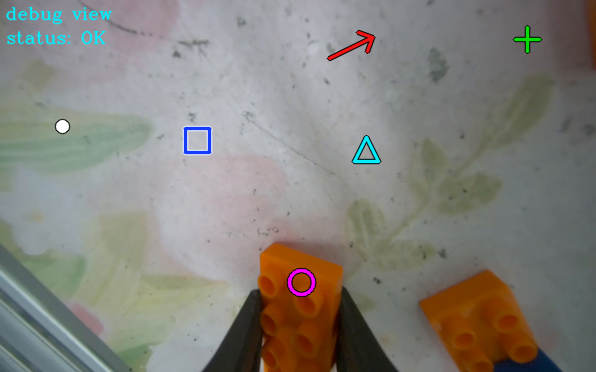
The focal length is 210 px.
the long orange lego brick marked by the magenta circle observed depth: 77 mm.
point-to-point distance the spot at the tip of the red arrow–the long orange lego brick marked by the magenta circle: 83 mm.
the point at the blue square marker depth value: 82 mm.
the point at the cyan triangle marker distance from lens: 78 mm.
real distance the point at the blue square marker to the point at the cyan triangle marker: 65 mm.
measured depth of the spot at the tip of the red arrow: 68 mm.
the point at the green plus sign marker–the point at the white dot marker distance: 170 mm.
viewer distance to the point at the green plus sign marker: 65 mm.
